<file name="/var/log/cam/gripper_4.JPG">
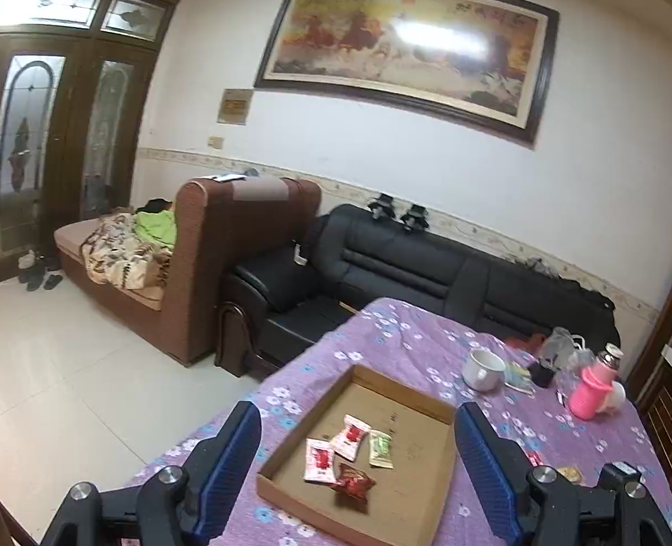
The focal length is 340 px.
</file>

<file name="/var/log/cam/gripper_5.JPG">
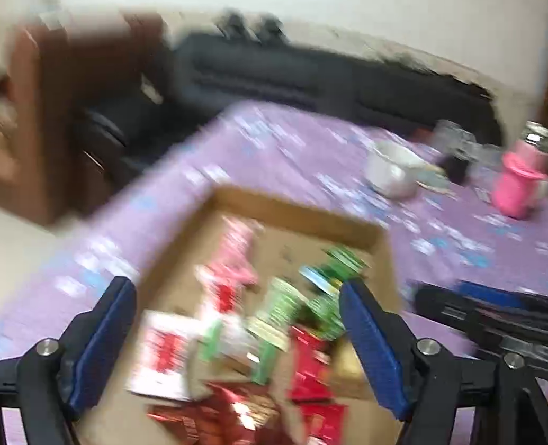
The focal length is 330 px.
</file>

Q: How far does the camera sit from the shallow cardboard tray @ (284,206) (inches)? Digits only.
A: 14.3
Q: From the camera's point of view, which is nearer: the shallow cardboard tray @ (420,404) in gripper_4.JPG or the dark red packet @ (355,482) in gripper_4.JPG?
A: dark red packet
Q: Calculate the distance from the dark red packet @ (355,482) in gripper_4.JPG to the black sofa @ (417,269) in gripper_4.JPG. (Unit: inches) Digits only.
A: 58.2
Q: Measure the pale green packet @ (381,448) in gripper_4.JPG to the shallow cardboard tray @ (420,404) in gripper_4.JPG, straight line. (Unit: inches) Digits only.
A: 5.7
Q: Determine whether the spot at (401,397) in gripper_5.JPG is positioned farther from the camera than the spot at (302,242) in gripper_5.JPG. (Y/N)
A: N
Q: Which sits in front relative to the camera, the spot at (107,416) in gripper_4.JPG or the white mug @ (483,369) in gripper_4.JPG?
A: white mug @ (483,369) in gripper_4.JPG
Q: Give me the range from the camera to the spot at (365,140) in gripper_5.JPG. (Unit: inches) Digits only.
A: 26.3
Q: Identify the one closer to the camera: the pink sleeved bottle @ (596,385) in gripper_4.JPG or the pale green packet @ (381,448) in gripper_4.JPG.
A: pale green packet
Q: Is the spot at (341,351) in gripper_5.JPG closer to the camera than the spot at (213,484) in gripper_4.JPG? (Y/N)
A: N
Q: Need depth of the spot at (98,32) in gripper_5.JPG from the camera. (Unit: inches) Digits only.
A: 40.6
